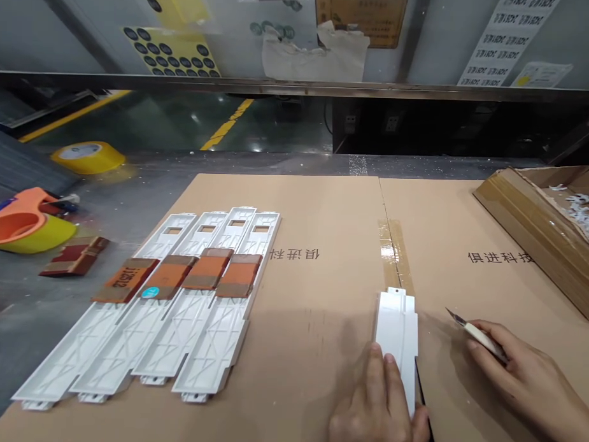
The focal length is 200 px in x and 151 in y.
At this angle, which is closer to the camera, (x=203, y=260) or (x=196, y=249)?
(x=203, y=260)

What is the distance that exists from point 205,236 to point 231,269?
0.384ft

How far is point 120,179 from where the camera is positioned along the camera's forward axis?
1.990 ft

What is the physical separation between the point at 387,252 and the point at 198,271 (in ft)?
0.994

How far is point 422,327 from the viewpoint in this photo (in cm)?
24.9

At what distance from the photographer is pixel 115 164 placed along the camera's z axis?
647 mm

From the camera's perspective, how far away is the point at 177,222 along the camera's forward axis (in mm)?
463

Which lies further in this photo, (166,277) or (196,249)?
(196,249)

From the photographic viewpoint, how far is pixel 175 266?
0.363 meters

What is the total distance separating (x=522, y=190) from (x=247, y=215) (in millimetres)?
525

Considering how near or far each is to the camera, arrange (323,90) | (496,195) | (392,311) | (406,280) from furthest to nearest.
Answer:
1. (323,90)
2. (496,195)
3. (406,280)
4. (392,311)

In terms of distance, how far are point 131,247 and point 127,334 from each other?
7.59 inches

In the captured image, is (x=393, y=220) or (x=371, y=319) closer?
(x=371, y=319)

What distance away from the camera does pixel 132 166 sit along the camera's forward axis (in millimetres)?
639

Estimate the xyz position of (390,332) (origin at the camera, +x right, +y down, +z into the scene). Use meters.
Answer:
(0.125, 0.194, 0.244)

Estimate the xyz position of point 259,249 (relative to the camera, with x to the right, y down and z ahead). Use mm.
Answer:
(-55, 66, 382)

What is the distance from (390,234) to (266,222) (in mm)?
245

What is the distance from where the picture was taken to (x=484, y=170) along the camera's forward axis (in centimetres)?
44.0

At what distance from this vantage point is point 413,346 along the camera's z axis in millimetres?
227

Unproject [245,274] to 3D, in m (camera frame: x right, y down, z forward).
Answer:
(-0.067, 0.106, 0.331)

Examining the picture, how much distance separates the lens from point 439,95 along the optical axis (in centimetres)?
36.7

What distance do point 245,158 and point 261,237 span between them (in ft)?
1.154

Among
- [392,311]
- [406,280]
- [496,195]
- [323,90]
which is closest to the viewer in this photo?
[392,311]
